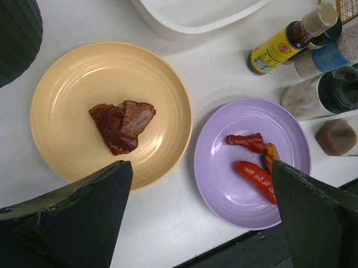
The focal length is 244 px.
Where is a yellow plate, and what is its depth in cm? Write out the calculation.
Pixel: (74, 84)
Edges: (31, 102), (192, 126)
Size in the image = √((192 - 31)² + (126 - 102)²) = 163 px
Actual size ≈ 19.9 cm
Distance from the camera = focal length · actual size / size in the image = 244 · 19.9 / 163 = 29.8 cm
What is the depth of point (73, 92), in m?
0.316
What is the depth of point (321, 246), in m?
0.086
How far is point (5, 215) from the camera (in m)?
0.066
